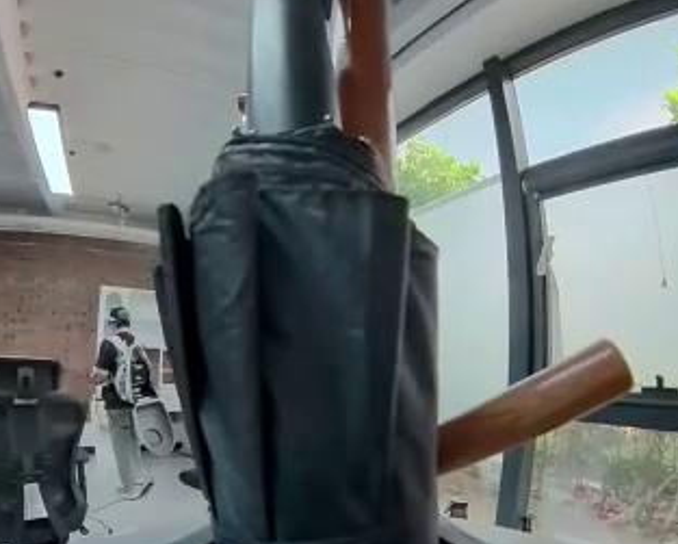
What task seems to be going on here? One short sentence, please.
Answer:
A black folded item with a brown handle seems to be being handled or moved.
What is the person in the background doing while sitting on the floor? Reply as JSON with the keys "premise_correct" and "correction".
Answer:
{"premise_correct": false, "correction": "The person in the background is standing, not sitting on the floor."}
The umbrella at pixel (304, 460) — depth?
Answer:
5.0 centimetres.
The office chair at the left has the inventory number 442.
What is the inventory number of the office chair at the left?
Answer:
442
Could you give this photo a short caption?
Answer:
Black folded fabric close up indoors
